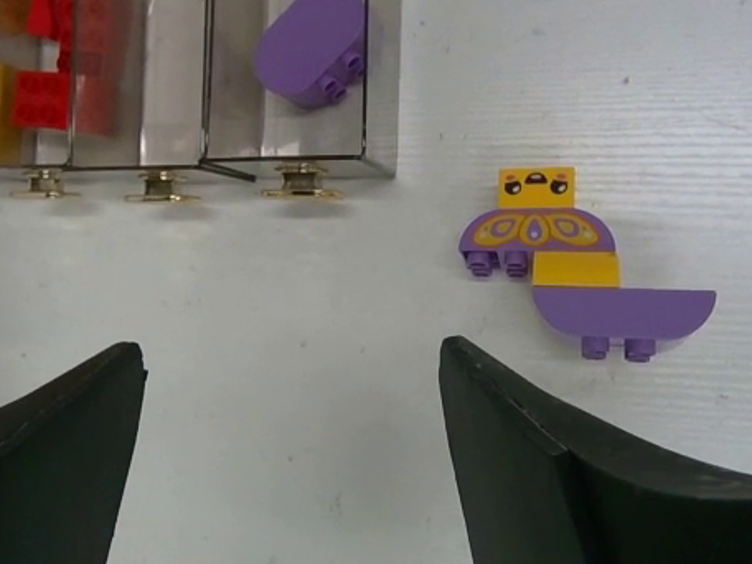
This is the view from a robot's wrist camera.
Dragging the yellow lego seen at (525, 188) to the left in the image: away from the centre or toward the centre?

toward the centre

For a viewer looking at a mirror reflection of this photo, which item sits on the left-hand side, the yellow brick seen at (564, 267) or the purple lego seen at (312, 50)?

the yellow brick

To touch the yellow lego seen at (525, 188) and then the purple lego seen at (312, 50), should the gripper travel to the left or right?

left

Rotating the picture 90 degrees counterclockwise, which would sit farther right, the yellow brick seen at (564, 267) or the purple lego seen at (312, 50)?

the yellow brick

